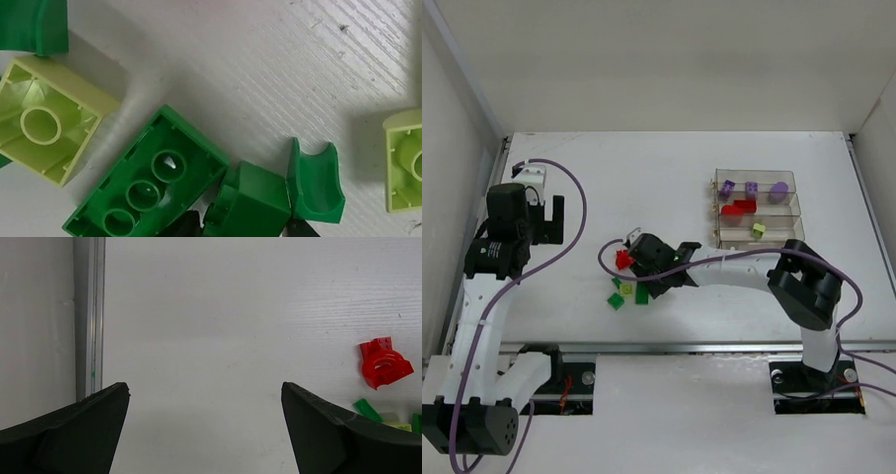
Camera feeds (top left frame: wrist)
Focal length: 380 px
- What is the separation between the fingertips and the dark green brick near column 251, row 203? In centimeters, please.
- approximately 2.3 cm
